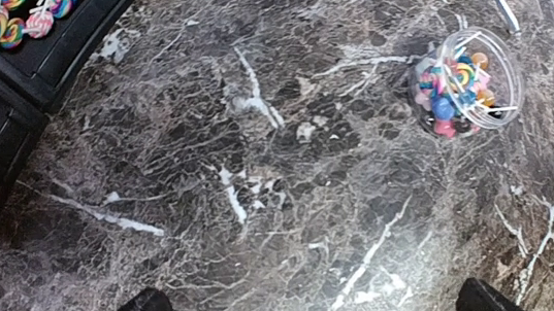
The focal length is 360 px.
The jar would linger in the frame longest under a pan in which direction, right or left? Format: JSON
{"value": "right"}
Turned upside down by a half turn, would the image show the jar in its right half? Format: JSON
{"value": "no"}
